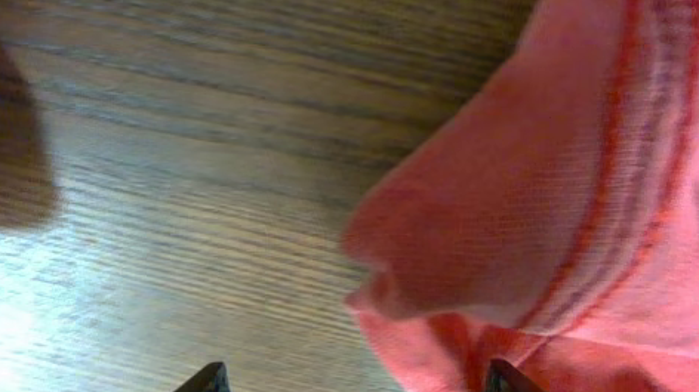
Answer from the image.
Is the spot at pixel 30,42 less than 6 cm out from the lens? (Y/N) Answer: N
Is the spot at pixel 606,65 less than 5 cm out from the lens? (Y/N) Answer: N
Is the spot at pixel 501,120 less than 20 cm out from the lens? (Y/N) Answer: Y
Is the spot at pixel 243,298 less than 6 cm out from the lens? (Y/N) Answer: N
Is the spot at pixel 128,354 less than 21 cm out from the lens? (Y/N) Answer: Y
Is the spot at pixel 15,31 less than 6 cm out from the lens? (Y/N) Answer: N
